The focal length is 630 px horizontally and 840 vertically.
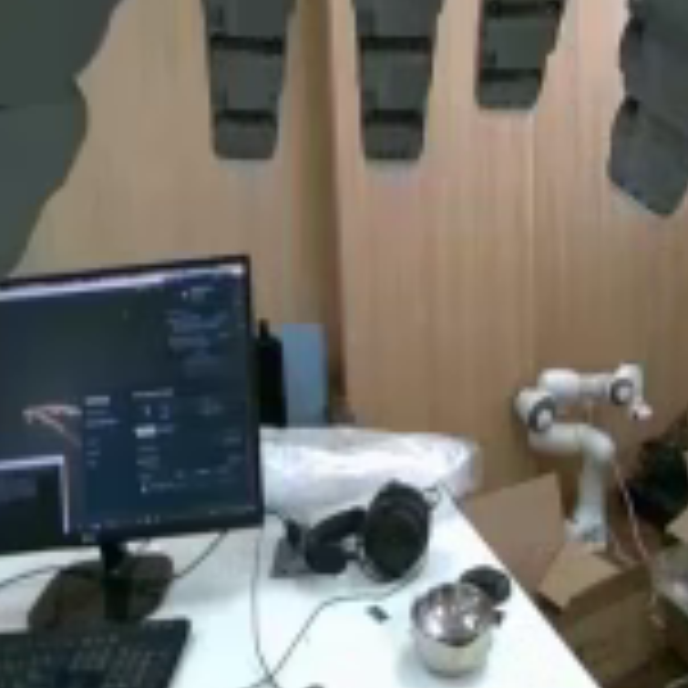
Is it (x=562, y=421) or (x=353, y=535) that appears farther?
(x=562, y=421)

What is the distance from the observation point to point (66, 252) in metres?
2.557

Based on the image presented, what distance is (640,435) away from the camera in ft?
9.418

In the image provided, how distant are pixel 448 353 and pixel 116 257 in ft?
4.624

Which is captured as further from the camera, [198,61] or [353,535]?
[198,61]

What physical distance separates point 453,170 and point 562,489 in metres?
1.168

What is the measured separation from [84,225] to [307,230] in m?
0.914

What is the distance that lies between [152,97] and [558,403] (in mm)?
1904

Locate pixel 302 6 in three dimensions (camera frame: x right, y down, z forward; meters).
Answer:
(-0.171, -1.073, 2.605)

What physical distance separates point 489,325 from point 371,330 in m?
0.510

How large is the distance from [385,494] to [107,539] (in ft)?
1.437

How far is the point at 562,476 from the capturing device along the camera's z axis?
8.997 ft

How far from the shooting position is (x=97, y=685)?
0.806 m

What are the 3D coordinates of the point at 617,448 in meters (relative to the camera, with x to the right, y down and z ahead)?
(1.268, 0.365, 2.859)

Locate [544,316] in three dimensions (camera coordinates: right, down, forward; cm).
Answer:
(89.0, -9.2, 274.1)

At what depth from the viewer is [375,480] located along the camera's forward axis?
43.33 inches

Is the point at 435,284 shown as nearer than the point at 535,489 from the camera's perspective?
No

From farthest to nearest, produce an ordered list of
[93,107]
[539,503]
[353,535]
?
1. [93,107]
2. [539,503]
3. [353,535]

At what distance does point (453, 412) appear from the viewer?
2.634 meters

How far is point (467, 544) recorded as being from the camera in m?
1.068

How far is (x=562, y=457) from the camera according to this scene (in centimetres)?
271.5

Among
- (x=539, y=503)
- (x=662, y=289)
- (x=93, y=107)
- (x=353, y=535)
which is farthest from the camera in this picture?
(x=662, y=289)

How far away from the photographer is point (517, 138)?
8.499 ft
